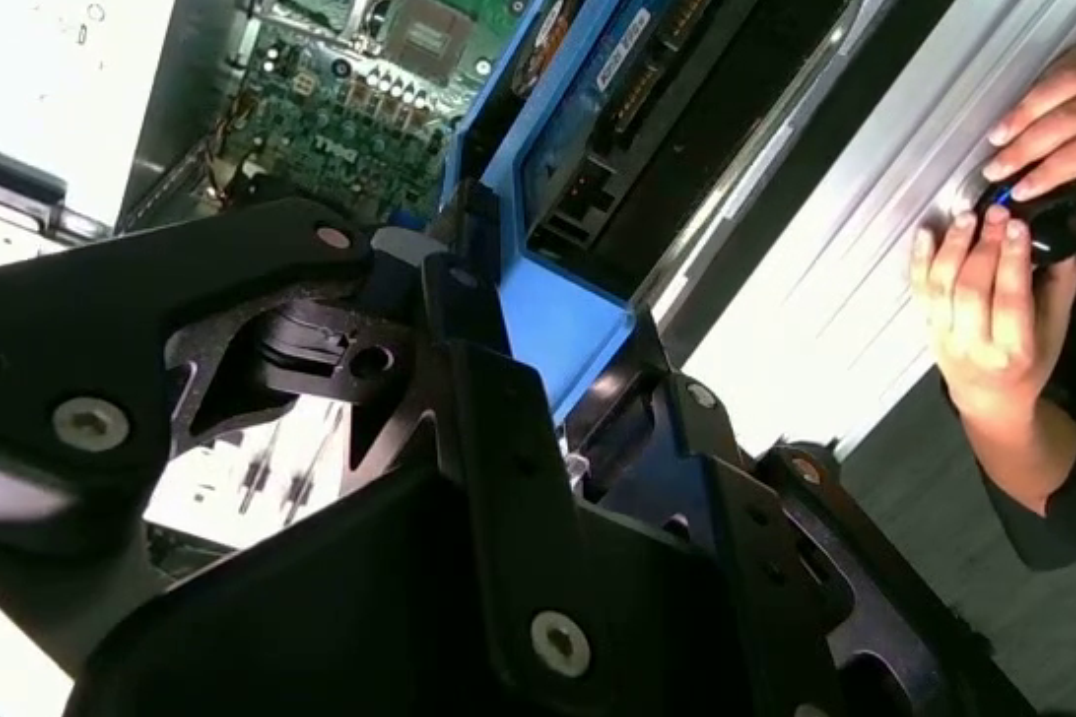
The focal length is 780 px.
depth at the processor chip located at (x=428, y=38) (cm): 44
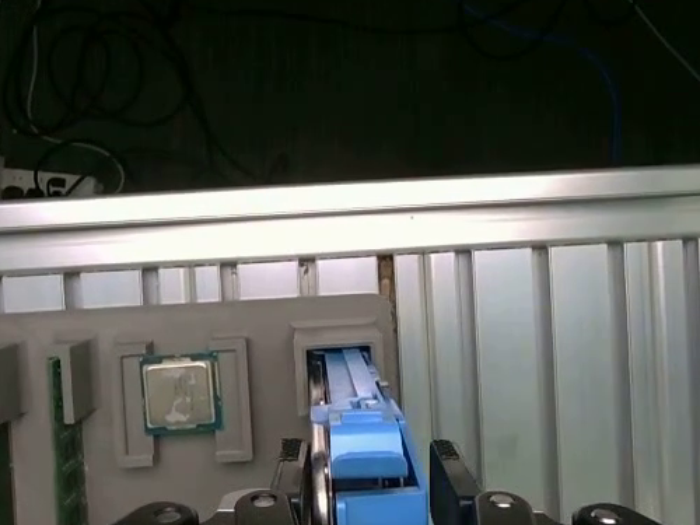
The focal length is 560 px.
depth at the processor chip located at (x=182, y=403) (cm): 26
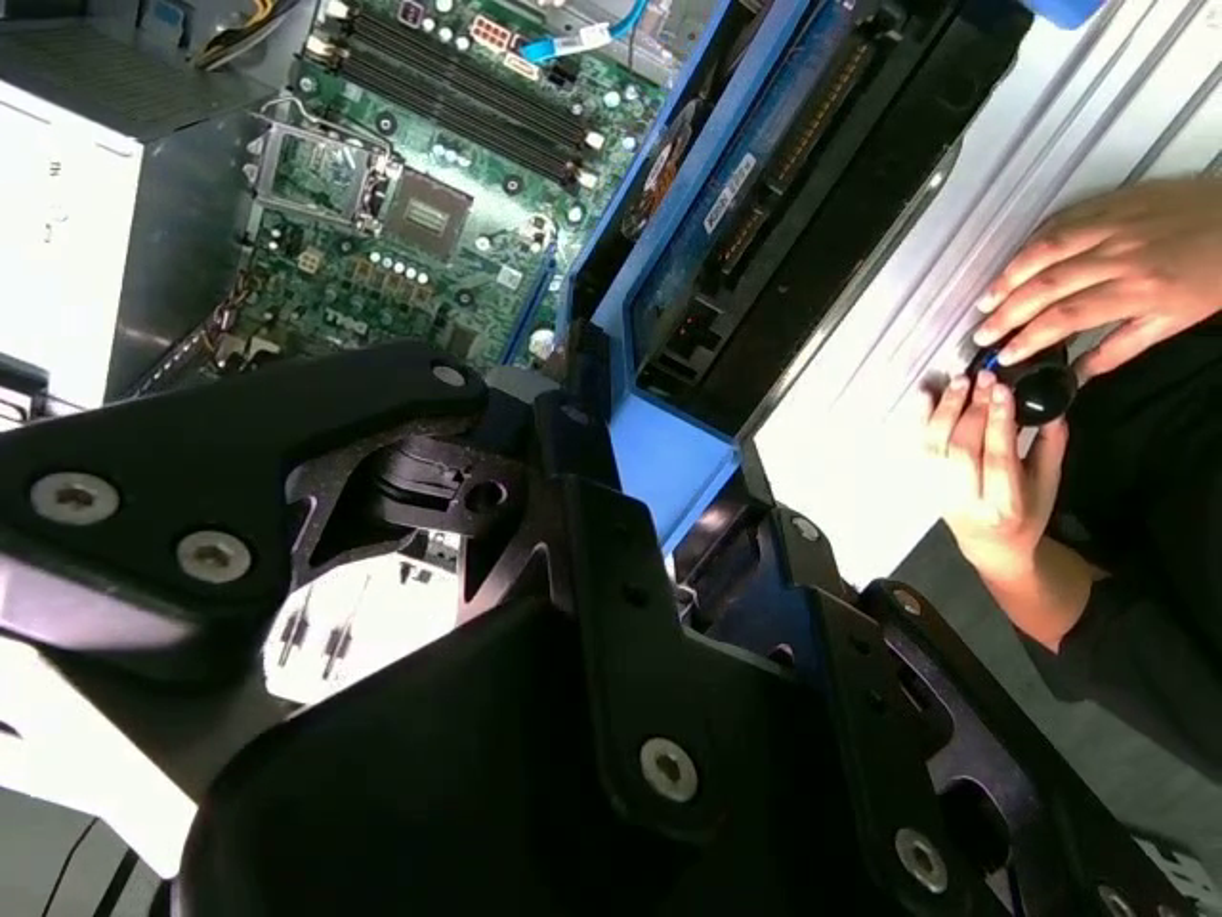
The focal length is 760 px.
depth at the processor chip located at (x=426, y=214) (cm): 43
